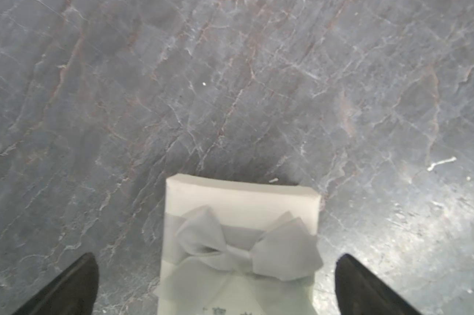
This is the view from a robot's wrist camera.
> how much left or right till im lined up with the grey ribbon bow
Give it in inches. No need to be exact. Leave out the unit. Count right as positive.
+1
